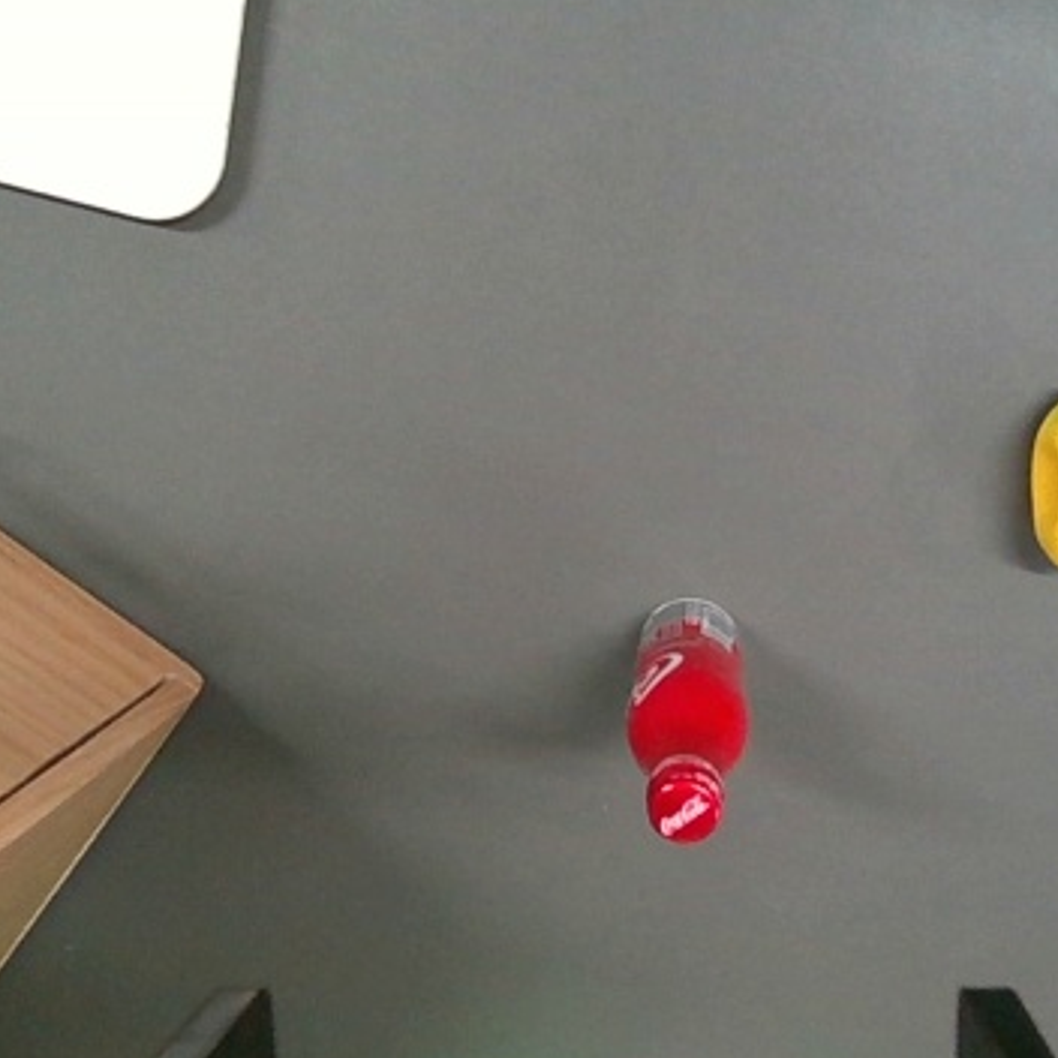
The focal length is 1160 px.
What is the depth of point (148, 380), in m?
0.560
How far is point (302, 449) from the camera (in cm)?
57.0
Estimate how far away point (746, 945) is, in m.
0.649
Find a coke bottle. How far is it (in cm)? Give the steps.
Pixel: (683, 704)
Edge pixels: (629, 719), (746, 719)
Span in the image = 746 - 629 = 117 px
True span ≈ 4.8 cm
Depth = focal length · true span / span in the image = 1160 · 4.8 / 117 = 47.6 cm
